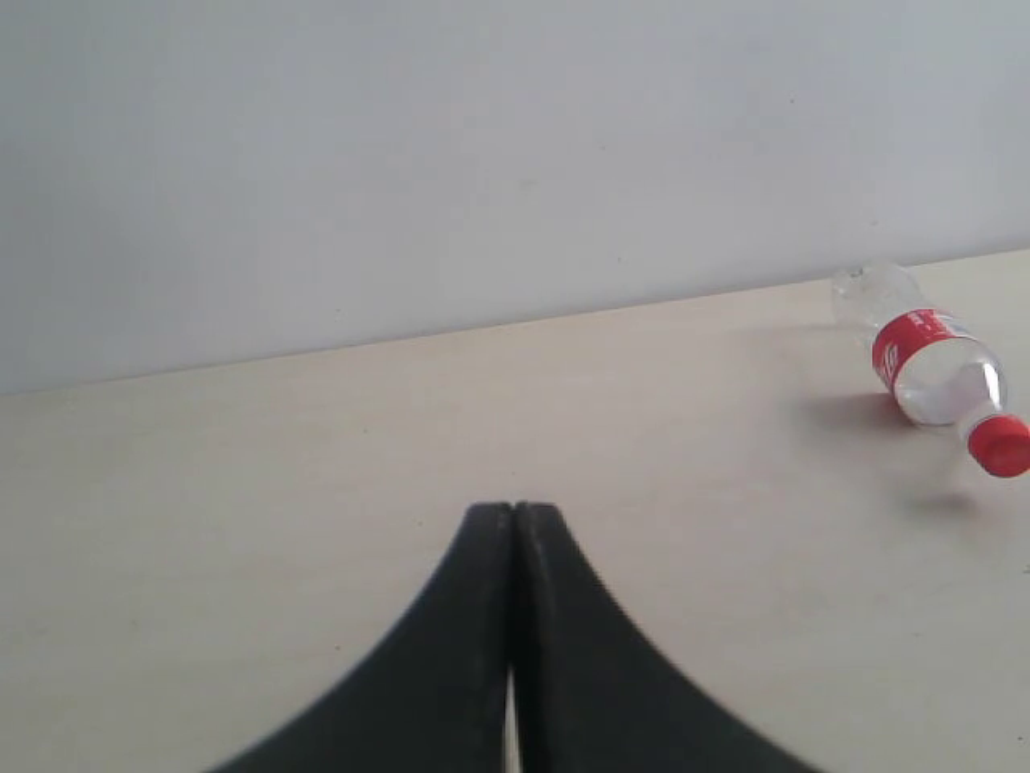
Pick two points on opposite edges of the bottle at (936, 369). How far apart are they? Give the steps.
True span ≈ 6.0 cm
Opposite edges: (899, 410), (969, 335)
Span in pixels = √((969 - 899)² + (410 - 335)²) = 103 px
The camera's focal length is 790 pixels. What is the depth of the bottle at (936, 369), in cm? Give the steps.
Depth = focal length · true span / span in pixels = 790 · 6.0 / 103 = 46.0 cm
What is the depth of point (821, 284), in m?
0.73
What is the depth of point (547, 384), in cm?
59.9
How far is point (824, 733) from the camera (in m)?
0.32
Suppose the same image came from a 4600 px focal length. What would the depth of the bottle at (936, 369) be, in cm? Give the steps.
Depth = focal length · true span / span in pixels = 4600 · 6.0 / 103 = 268.0 cm
